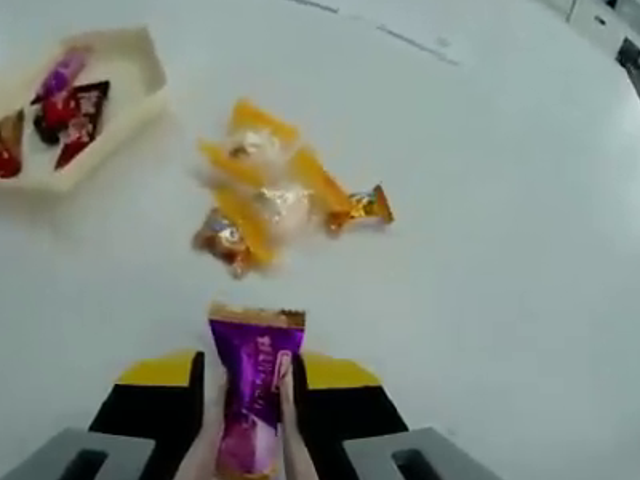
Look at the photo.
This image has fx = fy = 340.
<question>Checking: how far is the spot at column 415, row 154 from my camera right now? (in cm)</question>
<answer>25.3 cm</answer>
<question>How far is the spot at column 314, row 21 from me, looking through this camera? (in cm)</question>
<answer>33.6 cm</answer>
<question>Find the distance between the spot at column 66, row 221 and the camera. (in cm)</question>
<answer>18.6 cm</answer>
<question>Tell me how far into the scene the spot at column 357, row 181 sits, measured from the camera. (in cm)</question>
<answer>23.2 cm</answer>
<question>Compare the depth of the spot at column 255, row 95 and the spot at column 95, row 10; which is closer to the camera?</question>
<answer>The spot at column 255, row 95</answer>
<question>What distance is there between the spot at column 314, row 21 and the spot at column 66, row 221? (in cm)</question>
<answer>33.4 cm</answer>
<question>What distance is there between the spot at column 357, row 181 and the spot at column 415, row 154? (in cm)</question>
<answer>5.9 cm</answer>
<question>Work out how far the spot at column 432, row 333 is from the camera's viewpoint. (in cm)</question>
<answer>19.1 cm</answer>
